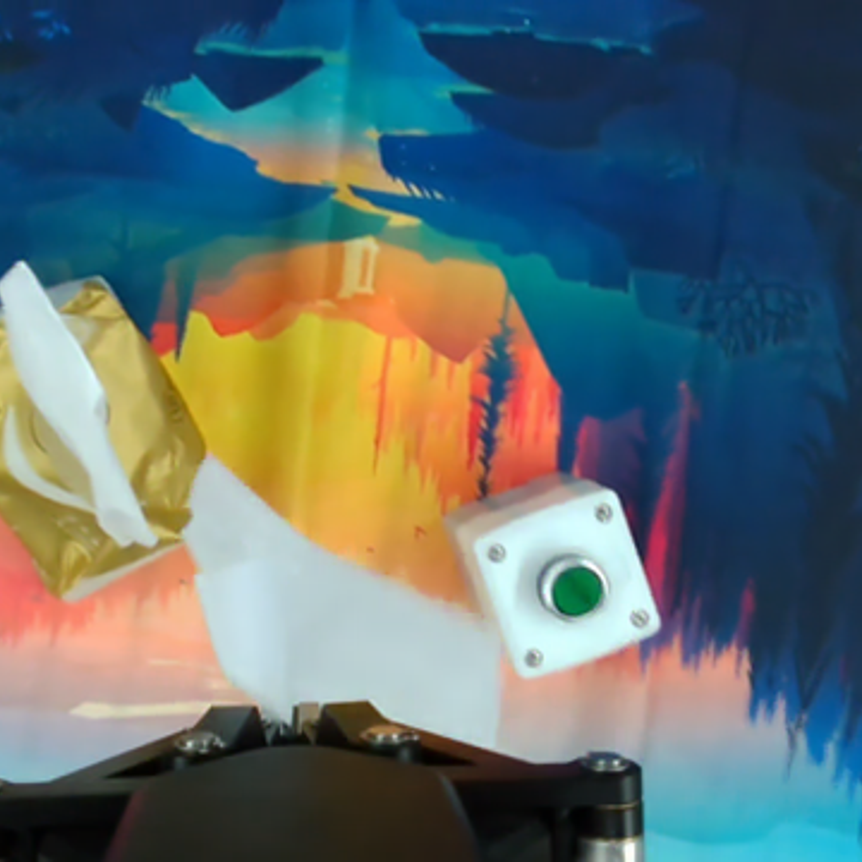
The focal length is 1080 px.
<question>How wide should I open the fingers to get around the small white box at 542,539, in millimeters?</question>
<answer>around 76 millimeters</answer>
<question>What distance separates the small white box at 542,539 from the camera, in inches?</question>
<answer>around 19.2 inches</answer>
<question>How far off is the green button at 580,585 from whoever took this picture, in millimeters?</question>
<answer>around 480 millimeters</answer>
